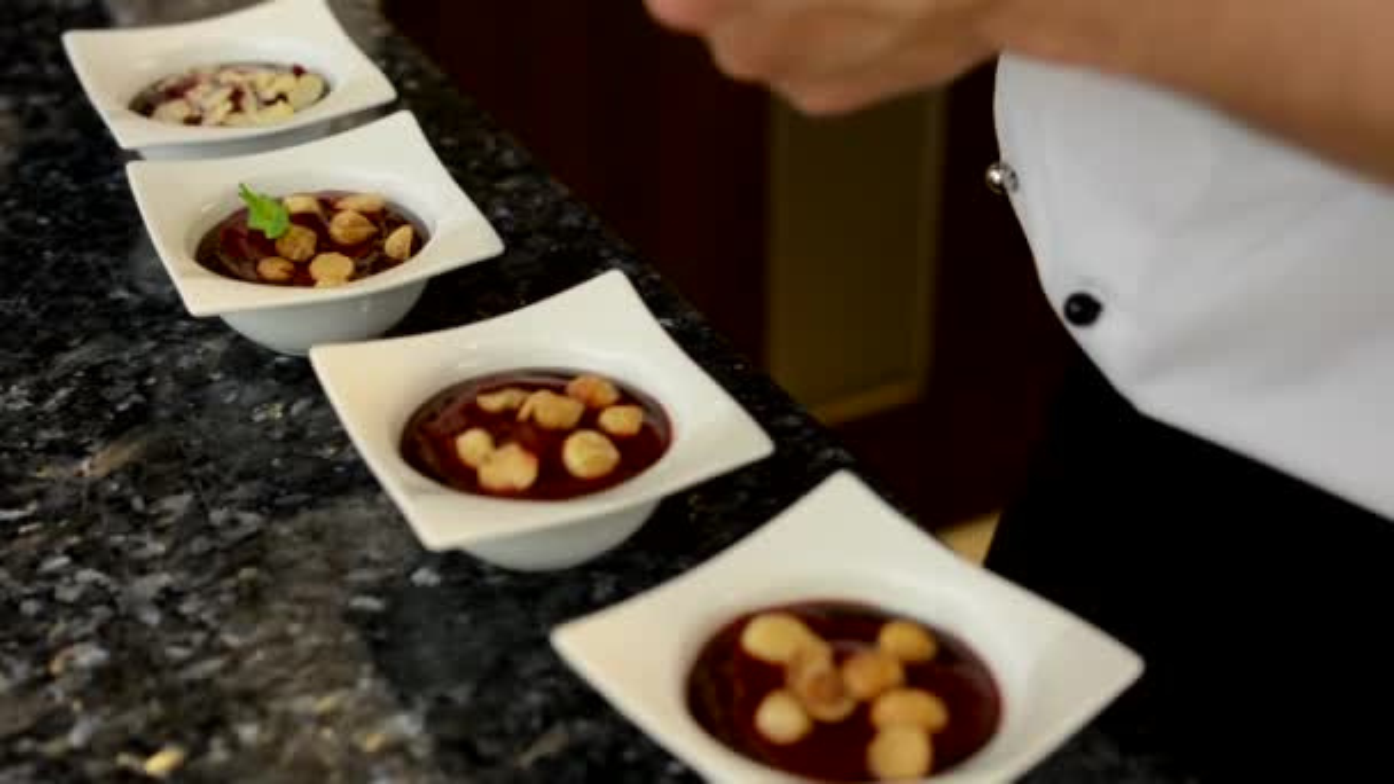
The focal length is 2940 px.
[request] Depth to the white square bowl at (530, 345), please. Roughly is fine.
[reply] 109 cm.
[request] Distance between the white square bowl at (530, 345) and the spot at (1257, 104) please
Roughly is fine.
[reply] 30 cm.
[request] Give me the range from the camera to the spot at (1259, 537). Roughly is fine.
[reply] 110 cm.
